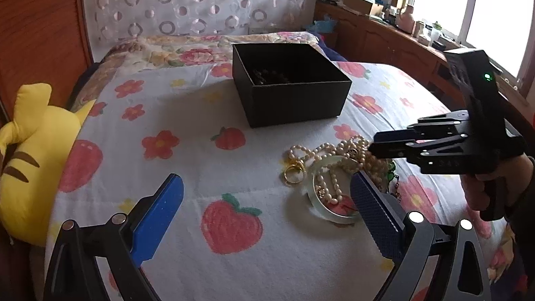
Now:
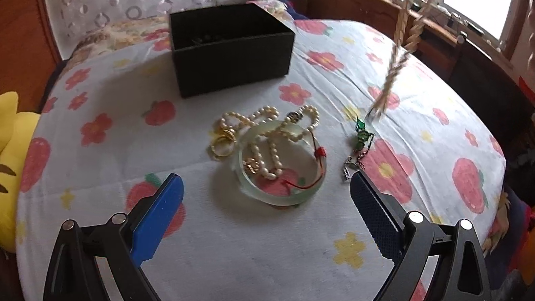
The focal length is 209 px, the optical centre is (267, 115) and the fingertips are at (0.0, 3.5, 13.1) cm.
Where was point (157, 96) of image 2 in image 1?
[224, 122]
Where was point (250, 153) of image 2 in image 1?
[316, 181]
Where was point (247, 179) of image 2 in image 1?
[320, 202]
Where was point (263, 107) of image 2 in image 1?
[323, 143]
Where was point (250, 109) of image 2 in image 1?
[312, 144]
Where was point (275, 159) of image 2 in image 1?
[337, 187]
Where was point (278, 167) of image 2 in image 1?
[339, 194]
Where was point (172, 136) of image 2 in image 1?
[245, 162]
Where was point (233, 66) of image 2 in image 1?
[300, 105]
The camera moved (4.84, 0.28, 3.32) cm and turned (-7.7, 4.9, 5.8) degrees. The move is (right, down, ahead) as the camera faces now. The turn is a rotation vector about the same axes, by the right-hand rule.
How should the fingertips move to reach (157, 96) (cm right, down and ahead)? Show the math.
In image 1: (224, 122)
Lens distortion: too large to triangulate
Depth by eye ≈ 20.5 cm
Right of the camera ≈ -12.0 cm
Down from the camera ≈ -2.1 cm
Offset = (right, down, depth) - fingertips = (-12.0, -2.1, 20.5) - (0.0, 3.5, 13.1) = (-12.0, -5.6, 7.4) cm
Between the fingers? no
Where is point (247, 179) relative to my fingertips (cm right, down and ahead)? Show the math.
In image 1: (320, 202)
Lens distortion: too large to triangulate
Depth by eye ≈ 13.7 cm
Right of the camera = (x - centre x) × depth / focal length = (247 - 267) × 13.7 / 209 = -1.3 cm
Down from the camera = (y - centre y) × depth / focal length = (179 - 115) × 13.7 / 209 = 4.2 cm
Offset = (right, down, depth) - fingertips = (-1.3, 4.2, 13.7) - (0.0, 3.5, 13.1) = (-1.3, 0.7, 0.6) cm
Between the fingers? maybe
